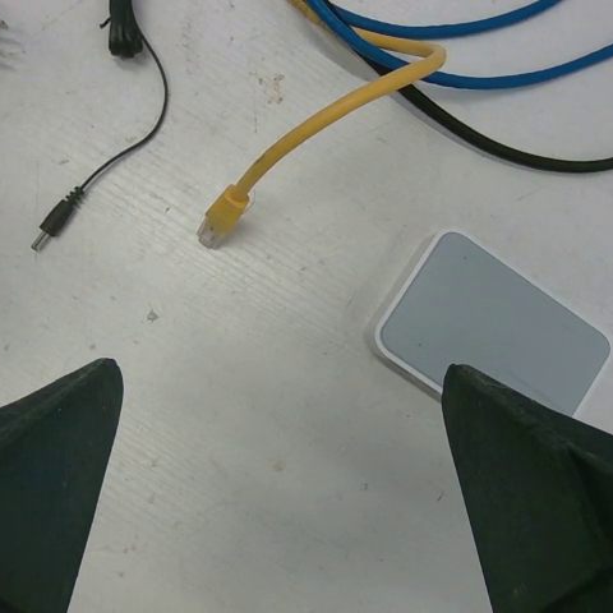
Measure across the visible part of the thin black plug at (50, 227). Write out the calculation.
Physical size ≈ 3.7 cm
Edge pixels: (34, 250), (80, 187)
Size in the image = √((80 − 34)² + (250 − 187)²) = 78 px
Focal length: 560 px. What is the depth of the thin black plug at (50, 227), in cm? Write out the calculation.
Depth = focal length × physical size ÷ size in the image = 560 × 3.7 ÷ 78 = 26.6 cm
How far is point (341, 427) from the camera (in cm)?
27.1
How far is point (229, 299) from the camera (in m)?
0.27
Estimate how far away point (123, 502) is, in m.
0.26
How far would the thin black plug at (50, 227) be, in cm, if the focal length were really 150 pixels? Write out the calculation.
Depth = focal length × physical size ÷ size in the image = 150 × 3.7 ÷ 78 = 7.1 cm
